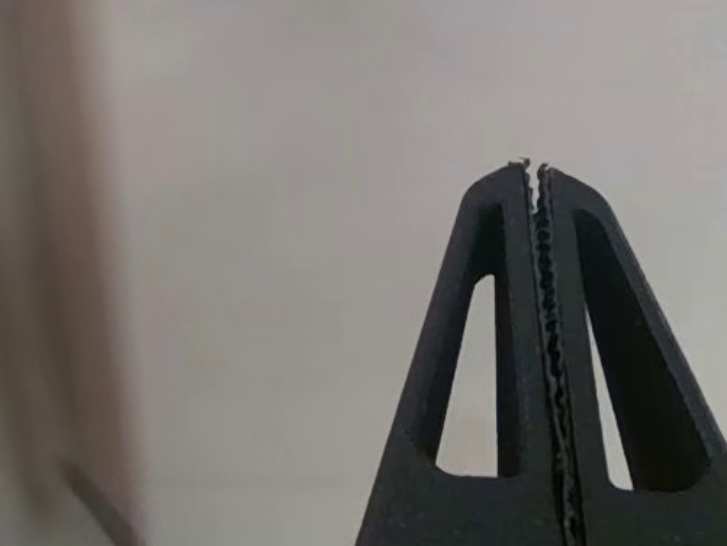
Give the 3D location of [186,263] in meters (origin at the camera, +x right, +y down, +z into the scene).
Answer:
(-0.082, -0.005, 0.447)

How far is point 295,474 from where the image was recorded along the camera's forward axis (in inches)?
18.08

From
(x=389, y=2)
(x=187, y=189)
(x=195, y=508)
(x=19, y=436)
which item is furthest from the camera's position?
(x=19, y=436)

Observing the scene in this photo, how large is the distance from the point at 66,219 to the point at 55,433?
0.261 meters

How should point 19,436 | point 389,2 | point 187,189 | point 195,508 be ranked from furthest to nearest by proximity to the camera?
point 19,436
point 195,508
point 187,189
point 389,2

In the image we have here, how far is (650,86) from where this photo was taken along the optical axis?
0.220 meters

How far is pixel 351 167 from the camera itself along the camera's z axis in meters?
0.321

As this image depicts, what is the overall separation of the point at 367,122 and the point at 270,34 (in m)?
0.051

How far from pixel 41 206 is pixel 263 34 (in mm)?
541

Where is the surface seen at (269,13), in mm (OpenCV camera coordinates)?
(-32, -88, 322)

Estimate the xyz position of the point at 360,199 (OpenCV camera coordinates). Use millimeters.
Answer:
(-1, -25, 326)

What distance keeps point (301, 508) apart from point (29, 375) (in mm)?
520

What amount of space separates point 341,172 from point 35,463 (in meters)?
0.763

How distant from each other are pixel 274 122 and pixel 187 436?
25.4cm

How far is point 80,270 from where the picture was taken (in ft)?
2.873

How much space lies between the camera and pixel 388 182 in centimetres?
31.1

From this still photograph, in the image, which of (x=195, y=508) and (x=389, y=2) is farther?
(x=195, y=508)

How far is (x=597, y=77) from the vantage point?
0.234m

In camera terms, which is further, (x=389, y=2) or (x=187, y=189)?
(x=187, y=189)

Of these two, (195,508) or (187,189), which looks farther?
(195,508)

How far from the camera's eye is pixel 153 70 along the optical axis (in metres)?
0.394

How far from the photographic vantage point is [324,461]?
430 mm

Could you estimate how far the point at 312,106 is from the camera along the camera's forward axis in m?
0.324
